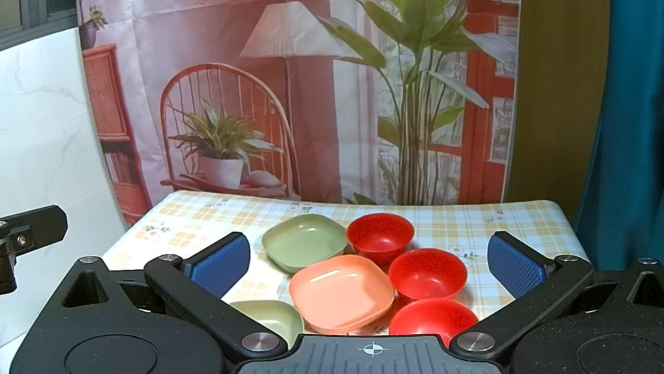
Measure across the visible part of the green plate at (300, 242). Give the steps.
True size ≈ 14.8 cm
Opposite edges: (267, 255), (342, 225)
Size in the image = √((342 − 267)² + (255 − 225)²) = 81 px
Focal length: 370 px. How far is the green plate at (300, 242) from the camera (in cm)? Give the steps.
Distance from the camera = focal length × true size ÷ size in the image = 370 × 14.8 ÷ 81 = 67.6 cm
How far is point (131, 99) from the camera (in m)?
0.897
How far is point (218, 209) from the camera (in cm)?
78.1
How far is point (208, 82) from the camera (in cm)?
83.1
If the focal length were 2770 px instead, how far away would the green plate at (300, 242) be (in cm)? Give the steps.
Distance from the camera = focal length × true size ÷ size in the image = 2770 × 14.8 ÷ 81 = 506.1 cm
